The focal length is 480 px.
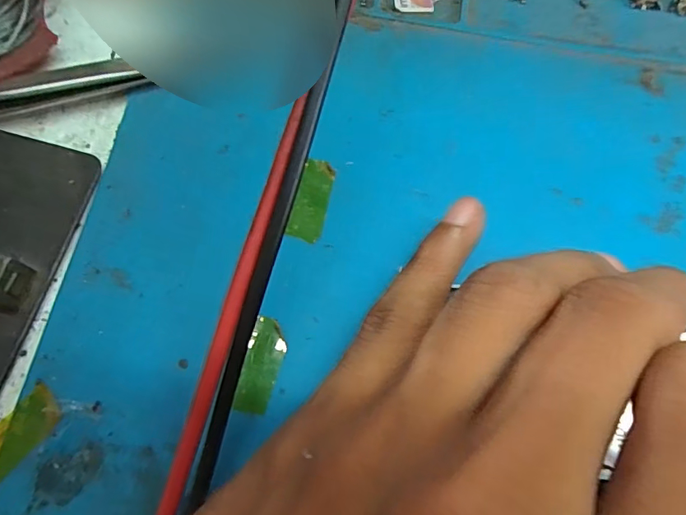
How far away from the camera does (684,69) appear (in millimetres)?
153

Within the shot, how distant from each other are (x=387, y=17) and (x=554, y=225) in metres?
0.082

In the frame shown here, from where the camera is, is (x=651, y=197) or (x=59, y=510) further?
(x=651, y=197)

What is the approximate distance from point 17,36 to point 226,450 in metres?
0.122

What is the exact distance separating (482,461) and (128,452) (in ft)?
0.274

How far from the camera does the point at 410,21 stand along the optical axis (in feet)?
0.501

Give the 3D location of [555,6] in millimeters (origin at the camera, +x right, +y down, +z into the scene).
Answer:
(69, -81, 159)

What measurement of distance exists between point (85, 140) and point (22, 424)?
0.076 m

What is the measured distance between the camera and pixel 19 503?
0.327 ft

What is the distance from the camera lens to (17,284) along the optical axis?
0.109 metres

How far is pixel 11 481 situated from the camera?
10.1 centimetres

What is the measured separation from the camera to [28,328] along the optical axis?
0.112 meters

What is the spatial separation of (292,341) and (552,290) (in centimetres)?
6.0

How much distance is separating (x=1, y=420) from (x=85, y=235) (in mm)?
47

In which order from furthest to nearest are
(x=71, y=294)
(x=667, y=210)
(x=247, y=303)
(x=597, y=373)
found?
(x=667, y=210)
(x=71, y=294)
(x=247, y=303)
(x=597, y=373)

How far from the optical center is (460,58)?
0.150m

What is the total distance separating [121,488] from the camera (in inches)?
4.11

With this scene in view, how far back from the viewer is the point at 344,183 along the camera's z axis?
132mm

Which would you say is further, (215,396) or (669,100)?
(669,100)

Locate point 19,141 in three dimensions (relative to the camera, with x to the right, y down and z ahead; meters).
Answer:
(-0.088, -0.032, 0.127)

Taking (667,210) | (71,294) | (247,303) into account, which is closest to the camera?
(247,303)

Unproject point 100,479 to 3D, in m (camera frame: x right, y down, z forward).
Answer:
(-0.054, 0.050, 0.104)

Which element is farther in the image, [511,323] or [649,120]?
[649,120]
